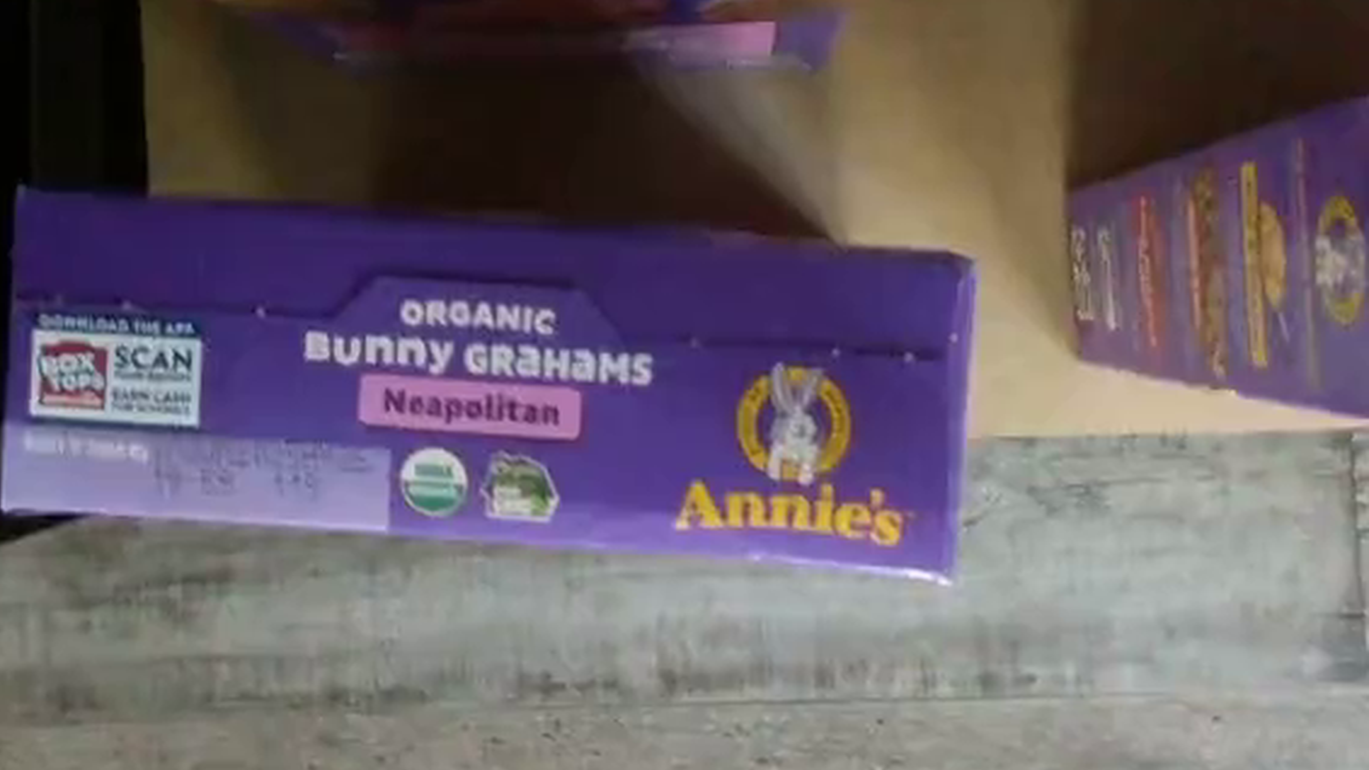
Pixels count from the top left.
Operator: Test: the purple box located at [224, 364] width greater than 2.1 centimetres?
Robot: yes
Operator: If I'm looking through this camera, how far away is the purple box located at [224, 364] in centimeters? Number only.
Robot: 20.7
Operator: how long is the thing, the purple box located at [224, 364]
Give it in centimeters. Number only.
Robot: 13.4
